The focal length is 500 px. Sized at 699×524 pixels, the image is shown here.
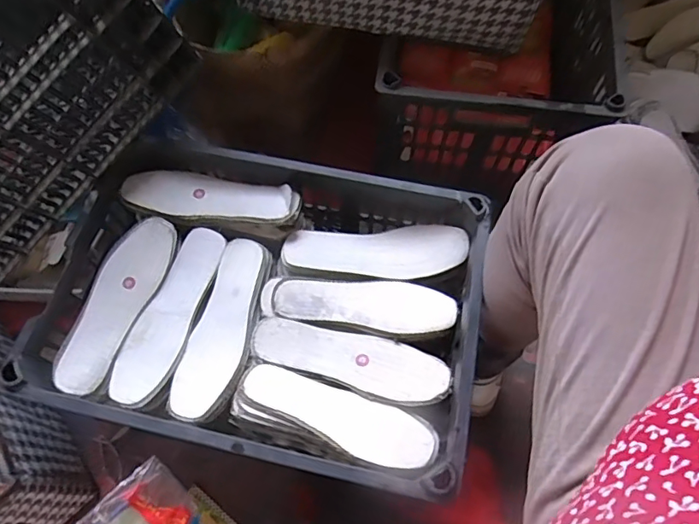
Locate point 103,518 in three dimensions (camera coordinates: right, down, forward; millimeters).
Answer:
(-238, 249, 485)

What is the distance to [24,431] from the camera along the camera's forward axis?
0.63 metres

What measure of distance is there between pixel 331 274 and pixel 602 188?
0.34m

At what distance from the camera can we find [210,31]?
0.88 m

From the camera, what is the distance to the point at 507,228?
18.83 inches

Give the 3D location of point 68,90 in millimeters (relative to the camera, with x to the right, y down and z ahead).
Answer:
(-387, -237, 689)

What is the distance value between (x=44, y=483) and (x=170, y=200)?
377 mm

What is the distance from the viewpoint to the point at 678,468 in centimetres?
22.2

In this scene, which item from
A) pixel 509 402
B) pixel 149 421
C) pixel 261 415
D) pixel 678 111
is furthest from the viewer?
pixel 678 111

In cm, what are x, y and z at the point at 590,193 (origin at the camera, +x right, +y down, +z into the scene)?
(19.0, -5.4, 39.4)

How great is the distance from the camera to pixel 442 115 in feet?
2.45

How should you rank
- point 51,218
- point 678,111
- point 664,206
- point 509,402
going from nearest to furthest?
point 664,206 < point 51,218 < point 509,402 < point 678,111

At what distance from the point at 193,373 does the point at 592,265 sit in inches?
17.25

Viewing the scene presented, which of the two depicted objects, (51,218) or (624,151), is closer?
(624,151)

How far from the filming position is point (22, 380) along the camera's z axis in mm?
516

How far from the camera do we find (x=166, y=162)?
0.68 metres

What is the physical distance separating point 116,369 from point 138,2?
40.2 centimetres

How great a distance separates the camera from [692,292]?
1.191ft

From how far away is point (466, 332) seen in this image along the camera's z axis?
0.55m

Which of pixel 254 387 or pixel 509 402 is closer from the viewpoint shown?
pixel 254 387

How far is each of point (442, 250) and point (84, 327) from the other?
1.436ft

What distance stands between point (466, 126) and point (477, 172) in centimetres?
12.2

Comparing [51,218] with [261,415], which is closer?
[261,415]
